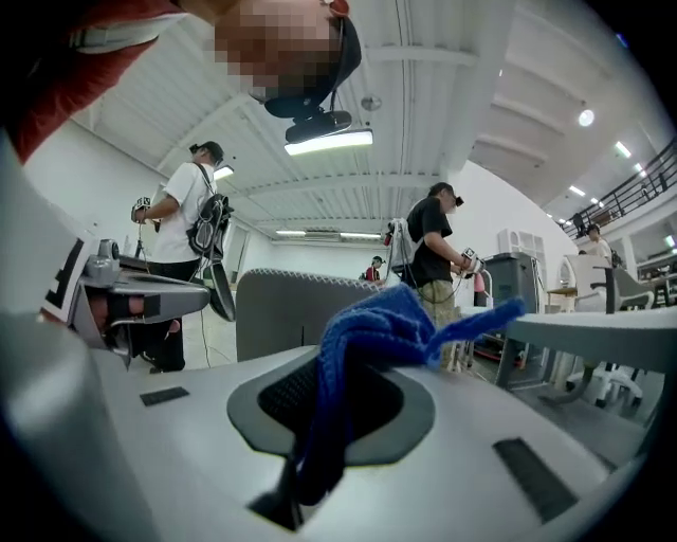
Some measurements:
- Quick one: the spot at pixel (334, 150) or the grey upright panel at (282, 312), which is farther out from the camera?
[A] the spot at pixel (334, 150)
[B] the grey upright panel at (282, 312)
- A
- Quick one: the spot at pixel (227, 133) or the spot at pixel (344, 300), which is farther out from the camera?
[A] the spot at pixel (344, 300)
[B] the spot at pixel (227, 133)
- B
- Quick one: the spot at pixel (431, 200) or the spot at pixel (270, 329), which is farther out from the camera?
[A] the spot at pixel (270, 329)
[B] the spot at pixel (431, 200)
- B
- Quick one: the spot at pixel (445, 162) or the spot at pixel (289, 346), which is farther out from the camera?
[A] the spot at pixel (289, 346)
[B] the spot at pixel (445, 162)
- B
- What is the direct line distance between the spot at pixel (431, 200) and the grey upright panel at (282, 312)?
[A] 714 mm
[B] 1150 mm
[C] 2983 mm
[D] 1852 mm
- B
